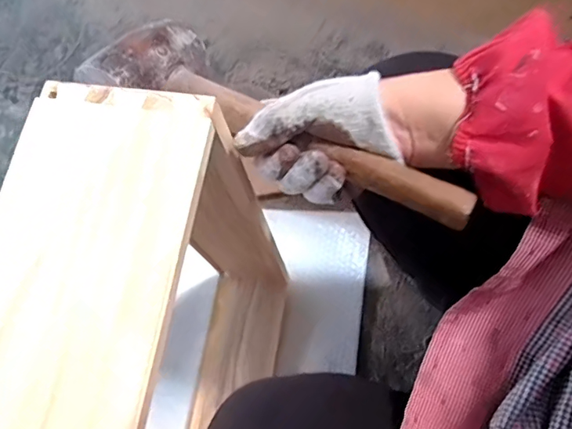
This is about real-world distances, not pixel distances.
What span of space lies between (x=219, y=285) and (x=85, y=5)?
67.7 centimetres

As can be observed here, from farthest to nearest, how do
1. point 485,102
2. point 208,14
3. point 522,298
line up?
point 208,14, point 522,298, point 485,102

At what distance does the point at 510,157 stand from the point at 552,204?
0.08 m

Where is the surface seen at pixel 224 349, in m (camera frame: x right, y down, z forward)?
(-0.096, 0.210, 0.773)

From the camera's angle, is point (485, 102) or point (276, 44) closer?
point (485, 102)

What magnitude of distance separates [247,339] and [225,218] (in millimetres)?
192

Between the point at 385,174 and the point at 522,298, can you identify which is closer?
the point at 385,174

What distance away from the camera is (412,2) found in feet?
2.81

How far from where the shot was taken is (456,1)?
31.33 inches

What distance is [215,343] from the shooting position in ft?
2.55

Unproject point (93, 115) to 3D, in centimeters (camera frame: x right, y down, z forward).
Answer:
(-12.0, -6.2, 31.0)

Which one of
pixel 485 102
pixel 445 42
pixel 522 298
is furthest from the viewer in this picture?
pixel 445 42

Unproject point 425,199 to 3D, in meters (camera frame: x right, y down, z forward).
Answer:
(0.091, -0.010, 0.323)

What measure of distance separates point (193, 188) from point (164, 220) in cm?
2.5

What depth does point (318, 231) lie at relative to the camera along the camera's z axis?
832 millimetres

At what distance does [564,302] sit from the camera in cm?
37.5

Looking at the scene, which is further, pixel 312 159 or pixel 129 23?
pixel 129 23

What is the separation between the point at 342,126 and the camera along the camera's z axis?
328 mm

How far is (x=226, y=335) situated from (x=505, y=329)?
475mm

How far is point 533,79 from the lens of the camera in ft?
0.96

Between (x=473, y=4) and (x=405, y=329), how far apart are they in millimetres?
520

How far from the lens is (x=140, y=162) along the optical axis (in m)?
0.30

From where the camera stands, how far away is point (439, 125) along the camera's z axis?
0.33 meters
